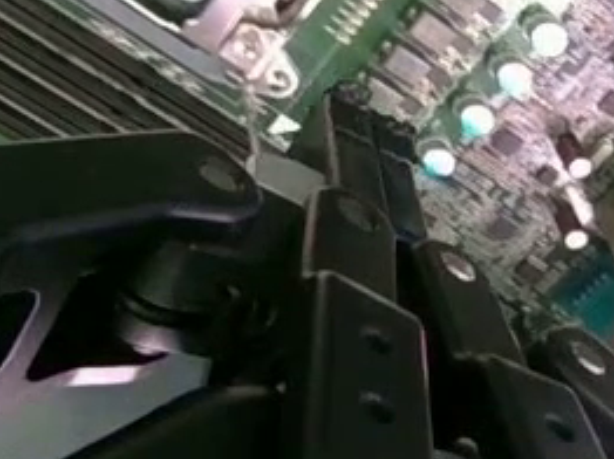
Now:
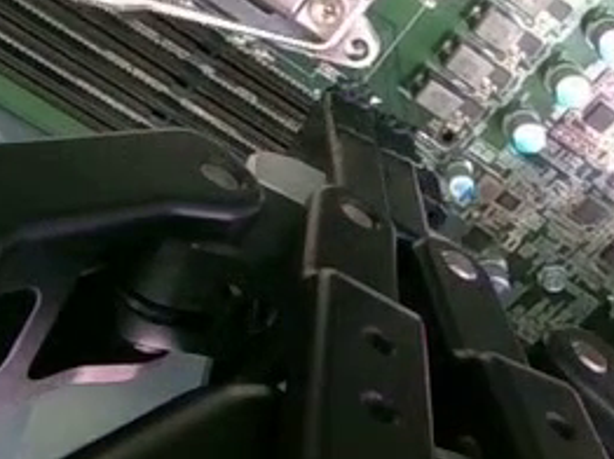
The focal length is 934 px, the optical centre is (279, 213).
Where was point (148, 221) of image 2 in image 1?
on the gripper
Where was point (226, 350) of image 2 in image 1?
on the gripper
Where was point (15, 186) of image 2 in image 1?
on the gripper
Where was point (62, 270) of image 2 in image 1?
on the gripper
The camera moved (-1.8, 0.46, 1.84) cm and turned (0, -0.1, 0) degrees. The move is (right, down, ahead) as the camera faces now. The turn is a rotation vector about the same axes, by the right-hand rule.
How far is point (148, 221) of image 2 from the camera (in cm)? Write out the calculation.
In image 1: it moves with the camera, so can't triangulate
Depth ≈ 10.2 cm
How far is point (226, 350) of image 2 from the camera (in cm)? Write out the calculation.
In image 1: it moves with the camera, so can't triangulate
Depth ≈ 11.1 cm
